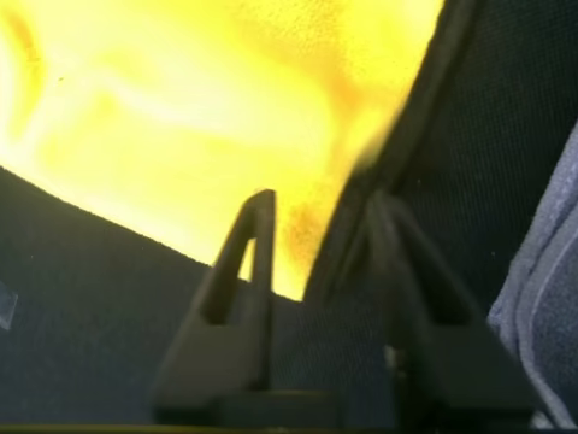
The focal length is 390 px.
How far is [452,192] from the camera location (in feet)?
0.53

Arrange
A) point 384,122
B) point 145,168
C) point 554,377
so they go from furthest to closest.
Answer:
point 145,168, point 384,122, point 554,377

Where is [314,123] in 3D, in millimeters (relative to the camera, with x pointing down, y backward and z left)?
(-38, -160, -11)

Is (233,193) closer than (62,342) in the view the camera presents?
Yes

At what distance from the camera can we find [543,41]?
141 mm

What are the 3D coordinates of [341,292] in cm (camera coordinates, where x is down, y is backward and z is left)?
(3.4, -17.5, -2.3)

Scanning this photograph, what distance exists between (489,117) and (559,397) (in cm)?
10.0

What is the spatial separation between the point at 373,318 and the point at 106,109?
5.98 inches

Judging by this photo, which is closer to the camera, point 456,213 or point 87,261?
point 456,213

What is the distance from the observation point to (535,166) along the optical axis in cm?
15.1

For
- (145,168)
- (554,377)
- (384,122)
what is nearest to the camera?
(554,377)

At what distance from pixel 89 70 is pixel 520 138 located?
18.3cm

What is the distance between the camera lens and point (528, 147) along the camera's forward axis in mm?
150

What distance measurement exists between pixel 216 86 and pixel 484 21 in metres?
0.11

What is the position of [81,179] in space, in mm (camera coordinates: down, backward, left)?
(-18, -181, 96)

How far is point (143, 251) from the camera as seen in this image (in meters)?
0.19

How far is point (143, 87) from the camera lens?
170 mm

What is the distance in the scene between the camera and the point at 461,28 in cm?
14.5

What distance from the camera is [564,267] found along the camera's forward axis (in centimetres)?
11.5

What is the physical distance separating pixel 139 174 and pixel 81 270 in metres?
0.06

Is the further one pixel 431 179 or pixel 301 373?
pixel 301 373

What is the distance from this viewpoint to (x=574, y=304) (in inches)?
4.46

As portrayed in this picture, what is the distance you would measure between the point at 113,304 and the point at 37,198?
6.5 cm
